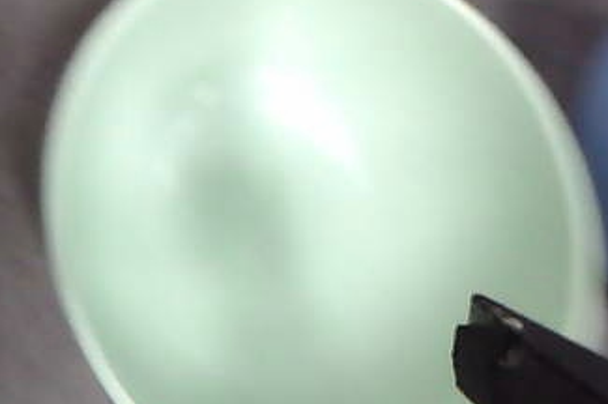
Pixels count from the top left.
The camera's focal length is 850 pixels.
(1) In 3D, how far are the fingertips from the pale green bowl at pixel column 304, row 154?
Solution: 13.4 centimeters
